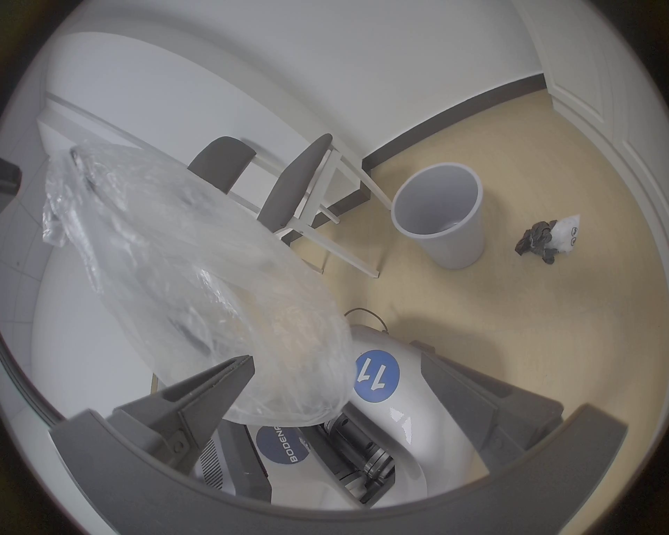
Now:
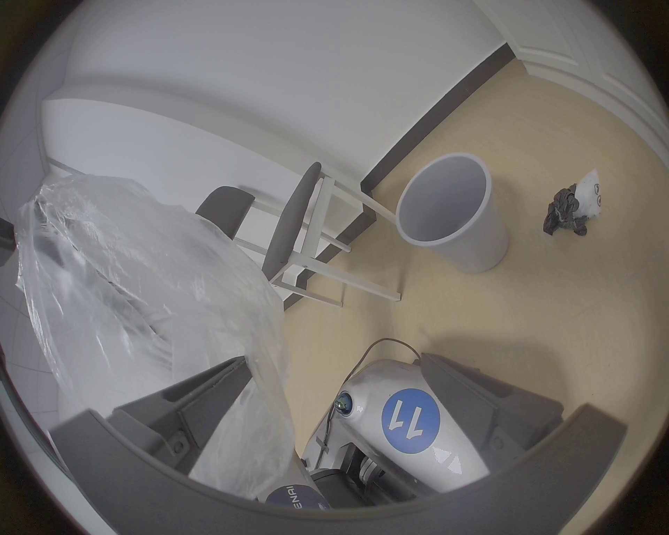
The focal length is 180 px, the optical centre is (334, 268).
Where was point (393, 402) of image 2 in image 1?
[363, 359]
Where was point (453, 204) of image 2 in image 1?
[444, 205]
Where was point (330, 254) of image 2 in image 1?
[319, 222]
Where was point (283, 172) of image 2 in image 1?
[290, 134]
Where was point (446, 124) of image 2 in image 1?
[459, 127]
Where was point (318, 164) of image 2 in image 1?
[329, 136]
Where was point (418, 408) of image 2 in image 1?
[383, 366]
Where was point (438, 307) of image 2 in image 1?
[410, 290]
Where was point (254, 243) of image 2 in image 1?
[248, 200]
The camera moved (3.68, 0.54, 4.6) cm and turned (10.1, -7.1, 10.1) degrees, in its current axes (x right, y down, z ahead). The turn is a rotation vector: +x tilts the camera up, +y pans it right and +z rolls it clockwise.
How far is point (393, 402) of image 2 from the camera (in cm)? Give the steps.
Match in image 1: (363, 359)
Lens distortion: too large to triangulate
Depth by eye: about 23.5 cm
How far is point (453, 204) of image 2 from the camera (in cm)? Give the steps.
Match in image 1: (444, 205)
Lens distortion: too large to triangulate
Depth by eye: about 42.9 cm
